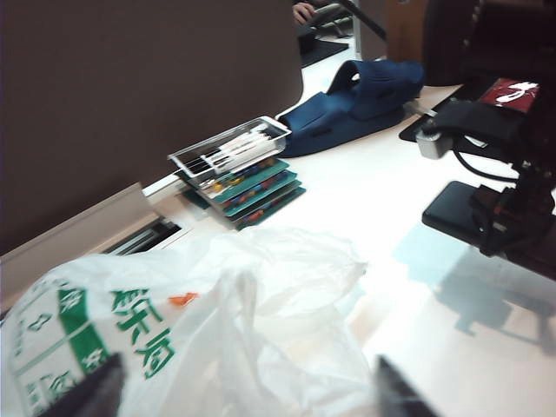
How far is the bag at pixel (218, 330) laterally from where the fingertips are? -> 3.0 centimeters to the left, more or less.
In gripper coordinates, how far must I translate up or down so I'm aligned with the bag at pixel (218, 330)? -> Move 9.1 centimeters down.
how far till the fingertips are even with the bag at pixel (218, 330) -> Close to 9.9 centimeters.
